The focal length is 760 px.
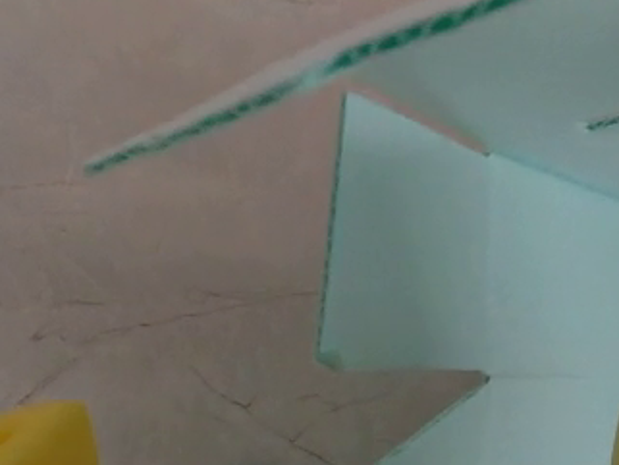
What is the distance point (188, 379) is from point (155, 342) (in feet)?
0.037

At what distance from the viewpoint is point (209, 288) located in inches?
7.10

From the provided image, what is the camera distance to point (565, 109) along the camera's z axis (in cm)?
11.6

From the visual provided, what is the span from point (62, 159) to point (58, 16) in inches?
1.34

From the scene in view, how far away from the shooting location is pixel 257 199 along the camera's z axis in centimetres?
19.1

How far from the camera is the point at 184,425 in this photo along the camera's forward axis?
17.2cm

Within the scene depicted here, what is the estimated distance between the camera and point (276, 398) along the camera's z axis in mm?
184

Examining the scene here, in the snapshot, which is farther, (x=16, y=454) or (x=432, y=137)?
(x=432, y=137)

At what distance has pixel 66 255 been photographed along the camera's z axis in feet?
0.543

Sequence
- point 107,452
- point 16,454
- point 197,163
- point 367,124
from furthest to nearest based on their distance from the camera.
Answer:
point 197,163 → point 107,452 → point 367,124 → point 16,454

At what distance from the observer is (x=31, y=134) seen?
0.544ft

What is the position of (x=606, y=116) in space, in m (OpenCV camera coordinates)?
(0.048, -0.019, 0.120)

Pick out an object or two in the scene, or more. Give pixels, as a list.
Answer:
- paper box (591,269)

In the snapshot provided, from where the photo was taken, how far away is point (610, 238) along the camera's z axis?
16.7cm

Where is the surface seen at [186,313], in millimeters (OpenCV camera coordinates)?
(-28, 18, 177)

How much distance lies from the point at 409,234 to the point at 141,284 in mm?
79

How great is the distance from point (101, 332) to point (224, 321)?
2.9 centimetres

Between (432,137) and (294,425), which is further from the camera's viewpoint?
(294,425)
